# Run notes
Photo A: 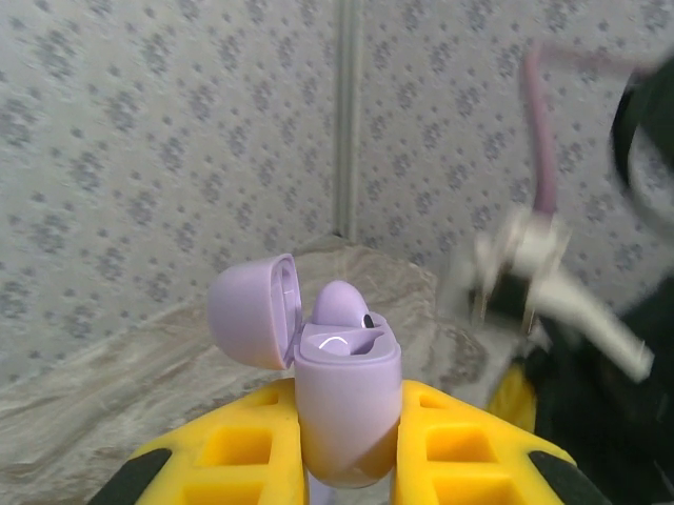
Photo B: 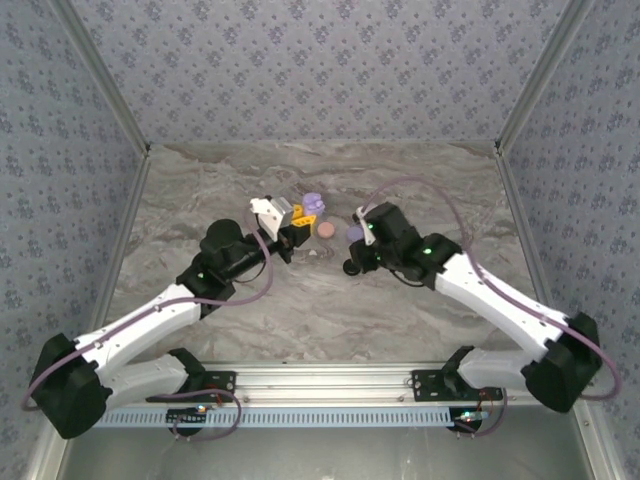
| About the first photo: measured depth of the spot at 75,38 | 46 centimeters |
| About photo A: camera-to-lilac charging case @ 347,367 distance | 7 centimeters |
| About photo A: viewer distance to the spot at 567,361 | 18 centimeters |
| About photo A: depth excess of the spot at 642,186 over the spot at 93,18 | 11 centimeters |
